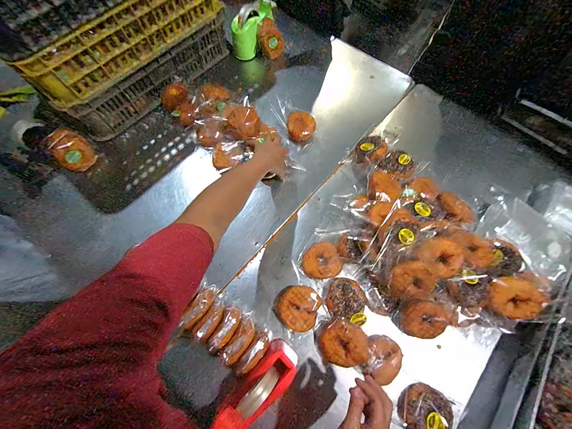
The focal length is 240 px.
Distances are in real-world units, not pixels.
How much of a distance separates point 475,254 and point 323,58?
89.3 cm

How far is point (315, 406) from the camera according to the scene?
1.759 ft

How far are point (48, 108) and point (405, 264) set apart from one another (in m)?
1.066

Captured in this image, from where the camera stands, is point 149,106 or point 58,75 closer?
point 58,75

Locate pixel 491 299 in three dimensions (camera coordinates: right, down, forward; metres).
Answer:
(0.456, 0.190, 0.535)

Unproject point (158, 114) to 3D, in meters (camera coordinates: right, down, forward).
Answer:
(-0.448, -0.352, 0.851)

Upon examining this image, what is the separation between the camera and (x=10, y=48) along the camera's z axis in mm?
544

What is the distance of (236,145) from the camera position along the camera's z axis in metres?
0.738

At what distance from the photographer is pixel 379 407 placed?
388 millimetres

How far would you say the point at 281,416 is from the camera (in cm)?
51.7

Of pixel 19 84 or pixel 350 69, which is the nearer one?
pixel 19 84

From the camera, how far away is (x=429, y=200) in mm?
657

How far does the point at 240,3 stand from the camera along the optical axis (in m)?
0.853

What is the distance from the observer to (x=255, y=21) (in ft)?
2.836

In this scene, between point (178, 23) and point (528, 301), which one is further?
point (178, 23)

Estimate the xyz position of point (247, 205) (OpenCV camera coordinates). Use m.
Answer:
(-0.113, -0.027, 0.706)

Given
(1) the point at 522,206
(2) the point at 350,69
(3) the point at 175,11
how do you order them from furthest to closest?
1. (2) the point at 350,69
2. (3) the point at 175,11
3. (1) the point at 522,206

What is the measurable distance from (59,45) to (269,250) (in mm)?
748

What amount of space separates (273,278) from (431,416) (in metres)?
0.442

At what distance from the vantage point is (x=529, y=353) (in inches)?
20.75

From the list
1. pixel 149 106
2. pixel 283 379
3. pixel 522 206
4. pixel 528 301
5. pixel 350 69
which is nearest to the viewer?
pixel 283 379

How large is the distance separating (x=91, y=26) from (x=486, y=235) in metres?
1.164

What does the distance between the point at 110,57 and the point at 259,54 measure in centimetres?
49.5
